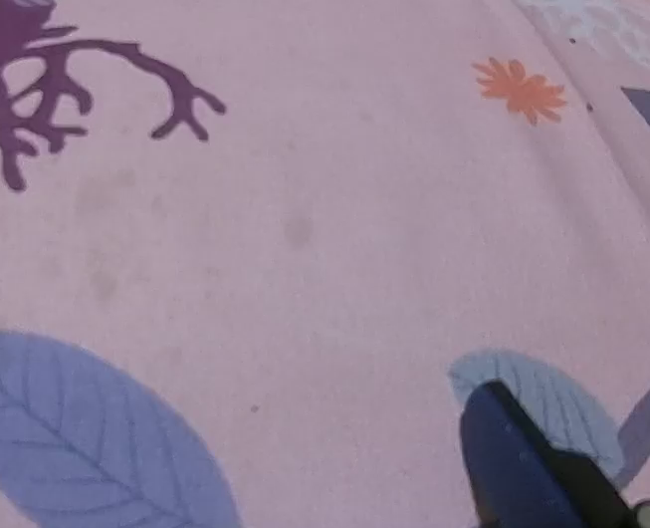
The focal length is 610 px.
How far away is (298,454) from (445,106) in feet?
0.367

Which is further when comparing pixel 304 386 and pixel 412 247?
pixel 412 247

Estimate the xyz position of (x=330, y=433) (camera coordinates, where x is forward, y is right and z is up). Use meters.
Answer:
(0.114, 0.002, -0.032)

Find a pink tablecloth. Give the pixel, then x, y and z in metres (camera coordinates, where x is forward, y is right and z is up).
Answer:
[199,195], at (0.143, -0.029, 0.016)

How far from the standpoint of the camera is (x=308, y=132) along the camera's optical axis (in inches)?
6.35

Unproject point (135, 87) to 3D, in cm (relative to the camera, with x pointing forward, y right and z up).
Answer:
(16.3, -5.2, 5.0)

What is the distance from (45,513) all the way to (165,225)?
6.9cm

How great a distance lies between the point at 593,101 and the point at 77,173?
0.541ft

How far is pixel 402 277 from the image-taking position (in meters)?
0.138

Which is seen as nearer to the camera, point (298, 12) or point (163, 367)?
point (163, 367)

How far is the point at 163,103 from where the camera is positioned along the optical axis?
0.160 meters

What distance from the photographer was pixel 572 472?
85mm

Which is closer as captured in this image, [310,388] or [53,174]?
[310,388]

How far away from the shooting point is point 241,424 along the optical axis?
4.42 inches

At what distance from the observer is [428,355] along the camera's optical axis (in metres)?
0.127

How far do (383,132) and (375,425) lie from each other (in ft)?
0.271

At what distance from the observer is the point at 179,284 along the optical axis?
0.418 feet

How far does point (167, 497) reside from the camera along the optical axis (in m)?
0.102
